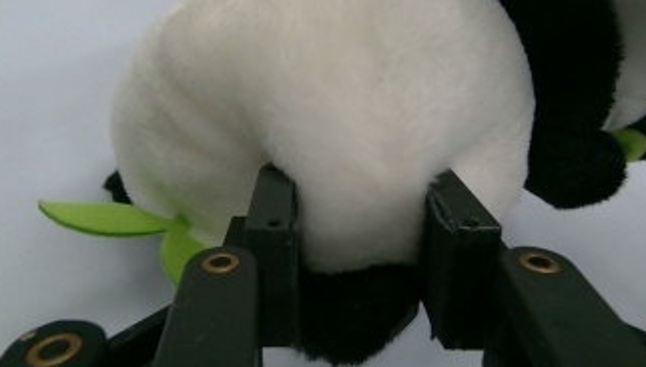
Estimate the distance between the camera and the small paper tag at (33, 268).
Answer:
No small paper tag in view, so I can't say.
Work out how far pixel (592, 269) is from the camera's viewpoint.
Answer:
11.3 in
Under 20 in from the camera, pixel (576, 227)?
Answer:
yes
Is it the plush panda at (332, 119) or pixel (640, 267) that's closer to the camera?
Answer:
the plush panda at (332, 119)
